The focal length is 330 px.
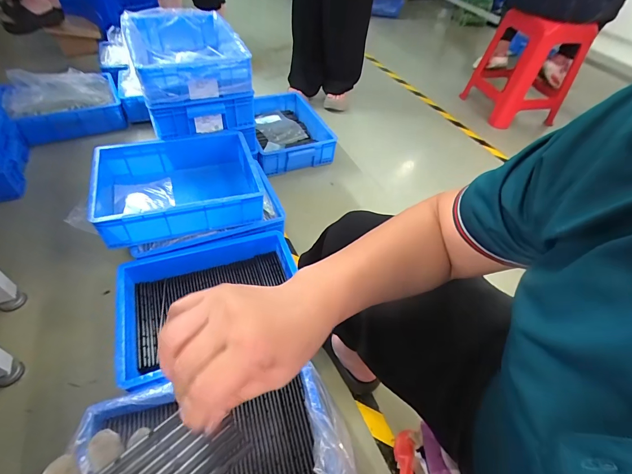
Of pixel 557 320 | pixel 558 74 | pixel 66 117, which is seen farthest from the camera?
pixel 558 74

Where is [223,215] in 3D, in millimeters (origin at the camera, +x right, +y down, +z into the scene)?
(-244, -56, 870)

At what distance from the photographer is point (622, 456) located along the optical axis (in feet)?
0.460

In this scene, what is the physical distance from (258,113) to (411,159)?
3.209 ft

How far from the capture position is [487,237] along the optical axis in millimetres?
296

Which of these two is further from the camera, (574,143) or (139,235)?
(139,235)

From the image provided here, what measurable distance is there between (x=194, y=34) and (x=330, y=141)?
0.640 m

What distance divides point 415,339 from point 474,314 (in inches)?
3.09

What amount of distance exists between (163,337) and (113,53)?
80.99 inches

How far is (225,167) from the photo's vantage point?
42.59 inches

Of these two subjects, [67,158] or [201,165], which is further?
[67,158]

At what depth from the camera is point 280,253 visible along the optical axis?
35.71 inches

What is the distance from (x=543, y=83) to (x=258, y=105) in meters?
1.273

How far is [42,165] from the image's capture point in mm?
1285

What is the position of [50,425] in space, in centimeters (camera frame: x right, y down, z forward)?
(-54.1, 38.4, 67.6)

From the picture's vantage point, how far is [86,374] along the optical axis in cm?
73.2

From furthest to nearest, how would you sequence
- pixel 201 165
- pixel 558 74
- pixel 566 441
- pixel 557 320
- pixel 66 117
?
pixel 558 74 > pixel 66 117 > pixel 201 165 > pixel 557 320 > pixel 566 441

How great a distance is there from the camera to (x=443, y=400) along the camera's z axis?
431 millimetres

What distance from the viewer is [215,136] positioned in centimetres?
103.8

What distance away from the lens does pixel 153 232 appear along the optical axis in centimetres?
84.9

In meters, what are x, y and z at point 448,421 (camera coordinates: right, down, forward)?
(0.172, 0.238, 0.429)

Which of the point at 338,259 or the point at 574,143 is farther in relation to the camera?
the point at 338,259

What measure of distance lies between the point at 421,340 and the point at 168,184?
892 millimetres
